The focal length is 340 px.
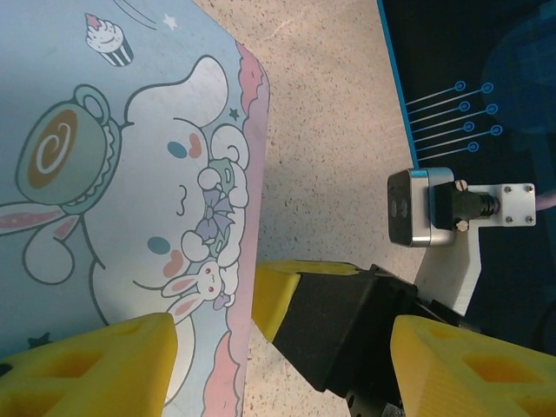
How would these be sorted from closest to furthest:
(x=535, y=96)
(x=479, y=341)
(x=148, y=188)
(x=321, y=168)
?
(x=479, y=341), (x=148, y=188), (x=321, y=168), (x=535, y=96)

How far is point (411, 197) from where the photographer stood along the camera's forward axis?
17.1 centimetres

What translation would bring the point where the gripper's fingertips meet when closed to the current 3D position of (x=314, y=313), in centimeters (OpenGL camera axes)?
(1.6, -1.4, -6.3)

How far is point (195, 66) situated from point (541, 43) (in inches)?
24.50

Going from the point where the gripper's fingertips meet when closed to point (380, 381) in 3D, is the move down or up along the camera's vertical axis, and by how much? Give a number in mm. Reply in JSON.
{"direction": "down", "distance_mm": 41}

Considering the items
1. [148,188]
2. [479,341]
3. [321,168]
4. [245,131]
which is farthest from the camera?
[321,168]

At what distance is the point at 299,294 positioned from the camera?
0.159 meters

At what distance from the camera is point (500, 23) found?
1.796 ft

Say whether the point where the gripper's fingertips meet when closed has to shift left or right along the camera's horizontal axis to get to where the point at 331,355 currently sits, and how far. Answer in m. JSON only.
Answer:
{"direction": "right", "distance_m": 0.023}

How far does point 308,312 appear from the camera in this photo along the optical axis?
157 millimetres

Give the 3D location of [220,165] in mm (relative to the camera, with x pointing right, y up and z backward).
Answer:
(-23, 17, -134)

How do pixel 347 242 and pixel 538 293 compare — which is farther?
pixel 538 293

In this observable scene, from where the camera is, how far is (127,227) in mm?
101

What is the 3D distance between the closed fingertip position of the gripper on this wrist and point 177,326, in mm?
39

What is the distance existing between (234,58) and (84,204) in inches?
3.61

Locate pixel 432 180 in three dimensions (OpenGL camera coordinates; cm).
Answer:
(7.8, 1.4, -17.0)

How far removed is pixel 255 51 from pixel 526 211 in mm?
236

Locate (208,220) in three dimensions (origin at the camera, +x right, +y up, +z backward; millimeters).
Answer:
(-26, -5, -126)

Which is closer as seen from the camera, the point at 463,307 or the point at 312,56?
the point at 463,307

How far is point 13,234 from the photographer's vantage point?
3.12 inches

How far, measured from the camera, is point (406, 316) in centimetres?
8.5

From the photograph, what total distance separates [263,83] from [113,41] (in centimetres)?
7.2

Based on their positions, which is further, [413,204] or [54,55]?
[413,204]

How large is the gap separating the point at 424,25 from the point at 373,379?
0.661 meters

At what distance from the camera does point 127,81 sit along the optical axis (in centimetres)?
10.7

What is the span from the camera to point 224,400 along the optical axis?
0.402 ft

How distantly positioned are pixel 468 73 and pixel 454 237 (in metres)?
0.547
